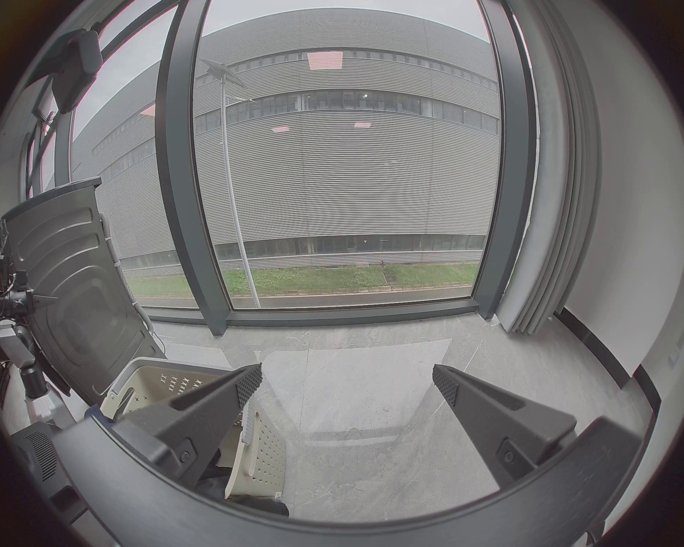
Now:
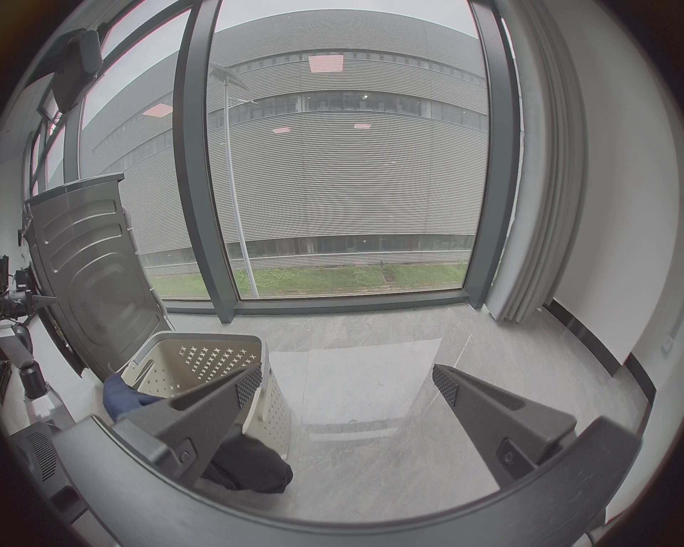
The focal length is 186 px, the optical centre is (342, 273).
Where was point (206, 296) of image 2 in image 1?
[196, 306]
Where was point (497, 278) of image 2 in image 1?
[510, 287]
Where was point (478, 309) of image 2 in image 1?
[488, 319]
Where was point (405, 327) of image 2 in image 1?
[412, 341]
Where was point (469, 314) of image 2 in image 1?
[479, 325]
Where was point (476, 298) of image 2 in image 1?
[487, 308]
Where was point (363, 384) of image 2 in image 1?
[366, 409]
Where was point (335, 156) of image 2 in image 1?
[335, 152]
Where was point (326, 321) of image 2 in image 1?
[325, 335]
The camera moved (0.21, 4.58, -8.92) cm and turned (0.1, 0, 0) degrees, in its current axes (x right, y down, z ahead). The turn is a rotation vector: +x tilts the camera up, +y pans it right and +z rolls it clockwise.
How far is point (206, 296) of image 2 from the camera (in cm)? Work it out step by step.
Match in image 1: (196, 306)
Lens distortion: too large to triangulate
Depth by eye ≈ 99.8 cm
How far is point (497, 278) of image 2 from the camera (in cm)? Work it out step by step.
Match in image 1: (510, 287)
Lens distortion: too large to triangulate
Depth by eye ≈ 83.4 cm
